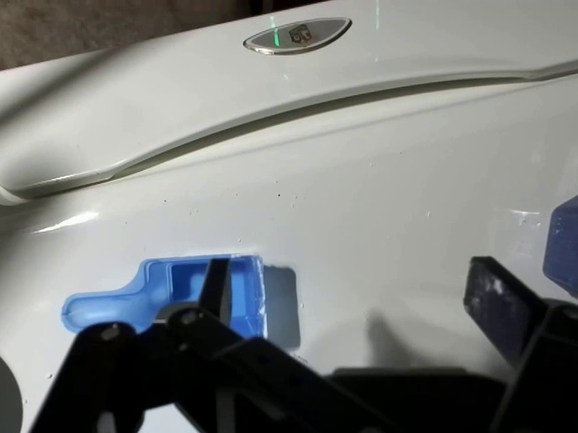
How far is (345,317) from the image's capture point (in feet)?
1.084

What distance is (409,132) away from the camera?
1.132 ft

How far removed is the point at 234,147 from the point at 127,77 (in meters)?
0.115

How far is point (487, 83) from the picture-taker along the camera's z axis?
0.364 meters

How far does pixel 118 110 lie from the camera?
1.140 feet

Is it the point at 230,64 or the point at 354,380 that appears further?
the point at 230,64

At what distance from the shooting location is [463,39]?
372mm

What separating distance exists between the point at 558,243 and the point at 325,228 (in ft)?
0.567

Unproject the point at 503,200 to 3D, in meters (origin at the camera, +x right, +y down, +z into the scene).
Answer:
(0.163, -0.012, 0.345)

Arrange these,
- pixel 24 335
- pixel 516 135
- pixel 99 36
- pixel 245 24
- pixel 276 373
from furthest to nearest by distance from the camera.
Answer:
pixel 99 36, pixel 245 24, pixel 516 135, pixel 24 335, pixel 276 373

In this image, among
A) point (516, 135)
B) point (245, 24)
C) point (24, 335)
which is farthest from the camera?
point (245, 24)

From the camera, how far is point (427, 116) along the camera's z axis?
349mm

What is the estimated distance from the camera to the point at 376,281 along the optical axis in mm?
333

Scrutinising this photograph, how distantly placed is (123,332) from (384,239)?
25.5 cm

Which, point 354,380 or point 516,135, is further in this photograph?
point 516,135

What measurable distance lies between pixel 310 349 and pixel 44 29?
1103 mm

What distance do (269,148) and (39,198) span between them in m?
0.177

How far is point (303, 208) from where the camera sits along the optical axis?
1.083ft

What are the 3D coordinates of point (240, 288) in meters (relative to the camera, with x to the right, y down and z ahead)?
(-0.034, 0.050, 0.304)

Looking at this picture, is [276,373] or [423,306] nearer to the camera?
[276,373]

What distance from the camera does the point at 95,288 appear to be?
0.315 metres

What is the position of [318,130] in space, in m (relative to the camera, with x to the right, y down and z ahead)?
(0.022, -0.066, 0.343)

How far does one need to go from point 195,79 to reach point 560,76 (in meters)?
0.294
